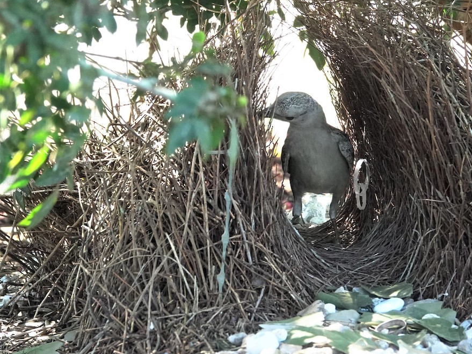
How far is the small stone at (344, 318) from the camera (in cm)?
448.3
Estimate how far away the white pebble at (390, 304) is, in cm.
452.8
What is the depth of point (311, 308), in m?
4.486
